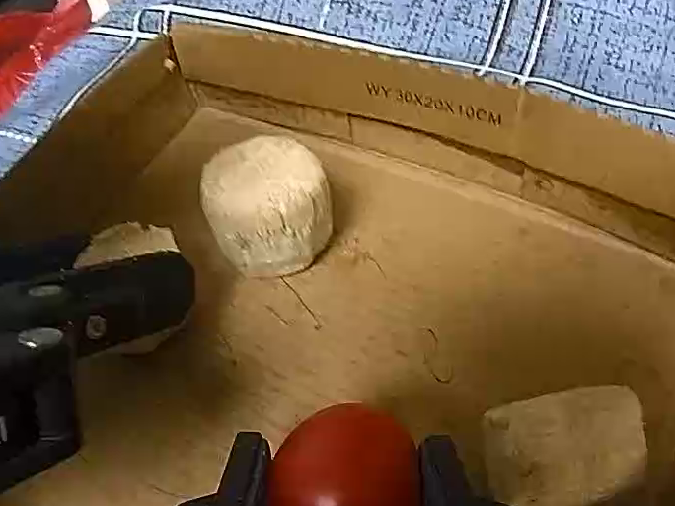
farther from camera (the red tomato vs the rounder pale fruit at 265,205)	The rounder pale fruit.
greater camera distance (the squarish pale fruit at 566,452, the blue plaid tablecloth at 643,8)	The blue plaid tablecloth.
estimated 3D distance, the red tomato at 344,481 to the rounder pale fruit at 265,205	3 in.
